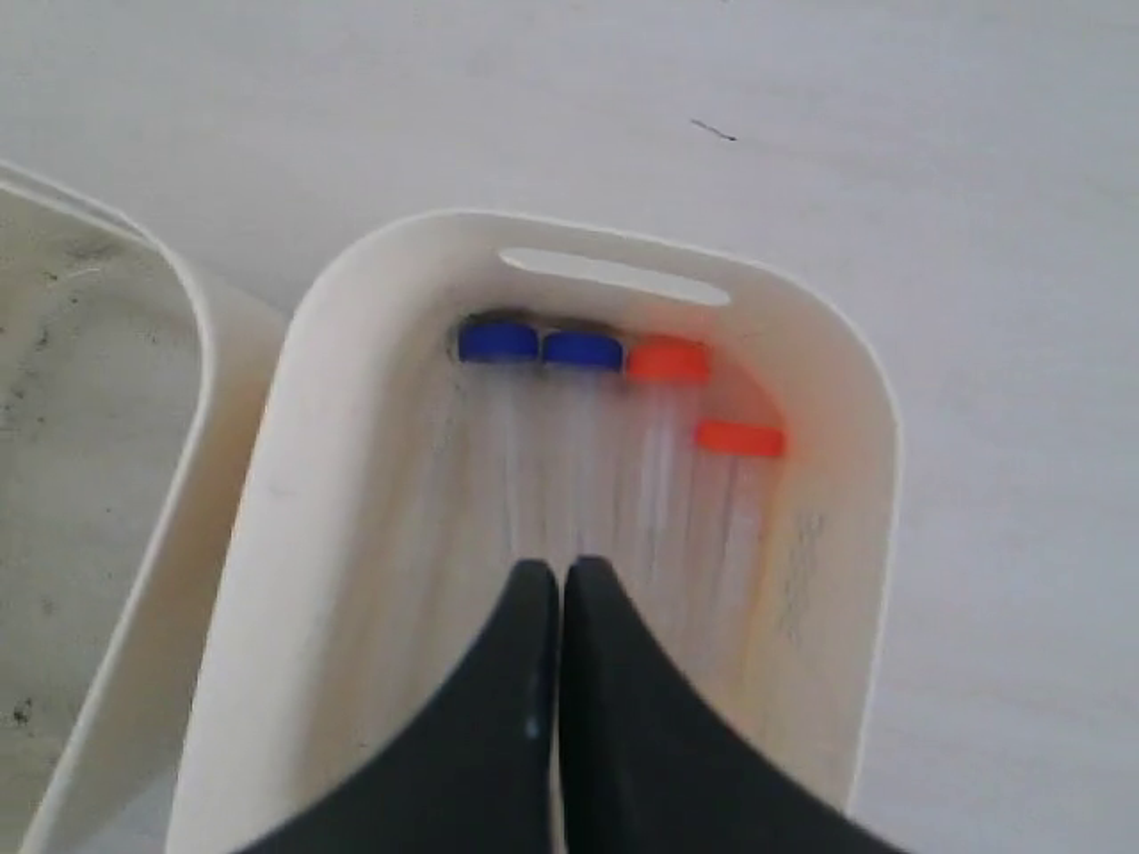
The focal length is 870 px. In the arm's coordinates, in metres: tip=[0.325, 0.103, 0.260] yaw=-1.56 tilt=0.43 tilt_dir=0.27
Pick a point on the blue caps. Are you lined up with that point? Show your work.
Blue caps: at (495, 340)
Going straight down, the gripper lands at: (622, 501)
Gap right in the picture ≈ -0.053 m
Gap up in the picture ≈ 0.068 m
Picture right, in the arm's axes = (cos(yaw), sin(yaw)) = (cos(-1.56), sin(-1.56)) = (0.011, -1.000)
Picture up, in the arm's axes = (-sin(yaw), cos(yaw)) = (1.000, 0.011)
Move = gap right * picture right + gap up * picture up = -0.053 * (0.011, -1.000) + 0.068 * (1.000, 0.011) = (0.067, 0.054) m
New position = tip + move = (0.325, 0.103) + (0.067, 0.054) = (0.392, 0.157) m
Distance to move = sqrt(0.067^2 + 0.054^2) = 0.086 m
Lined up (within 0.02 m)? 0.086 >= 0.02, so no
